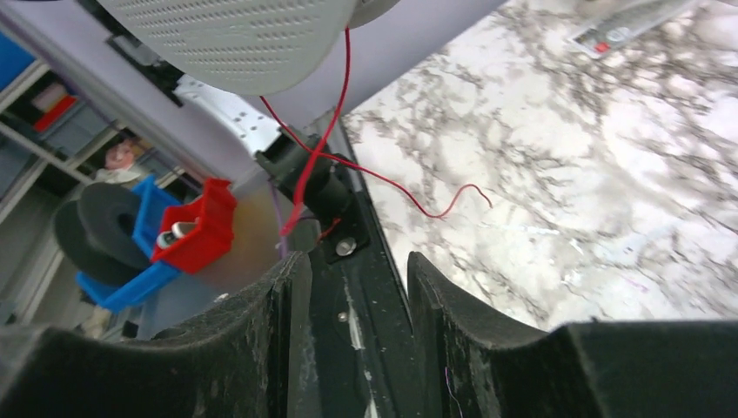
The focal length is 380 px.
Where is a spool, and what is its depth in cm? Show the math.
Pixel: (96, 218)
Edge pixels: (79, 197), (139, 273)
Size in pixels = sqrt((139 - 79)**2 + (273 - 197)**2) = 97 px
True size ~ 16.4 cm
Depth = focal length * true size / size in pixels = 380 * 16.4 / 97 = 64.2 cm
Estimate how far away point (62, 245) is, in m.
0.634
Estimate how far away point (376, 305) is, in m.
0.447
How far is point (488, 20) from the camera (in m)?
0.672
